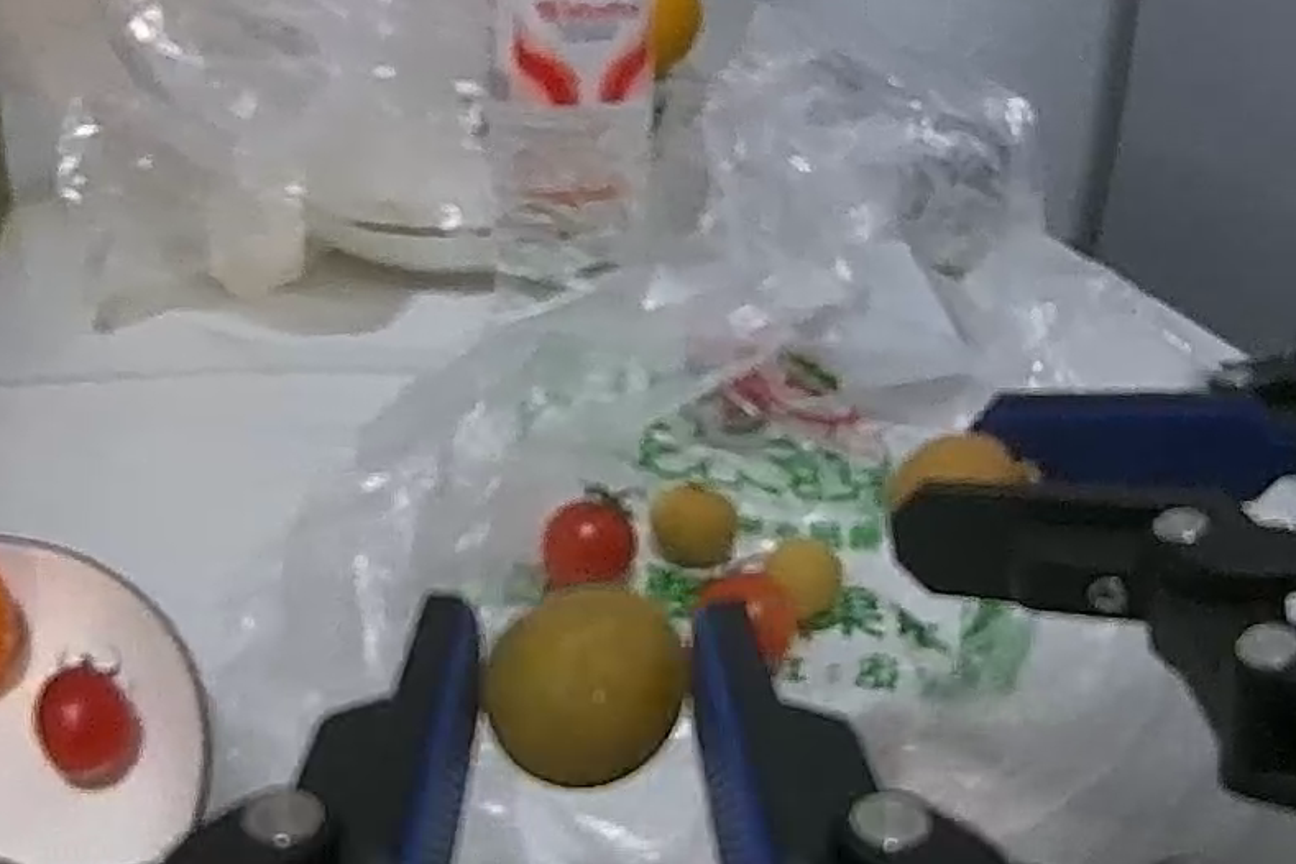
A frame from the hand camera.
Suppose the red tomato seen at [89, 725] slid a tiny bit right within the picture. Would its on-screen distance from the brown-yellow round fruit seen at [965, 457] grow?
No
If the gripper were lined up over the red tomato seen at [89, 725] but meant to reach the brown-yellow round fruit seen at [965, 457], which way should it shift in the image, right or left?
Right
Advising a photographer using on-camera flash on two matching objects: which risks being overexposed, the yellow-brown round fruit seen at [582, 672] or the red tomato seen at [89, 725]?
The yellow-brown round fruit
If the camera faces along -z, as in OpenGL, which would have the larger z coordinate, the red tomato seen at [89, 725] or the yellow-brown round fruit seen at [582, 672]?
The yellow-brown round fruit
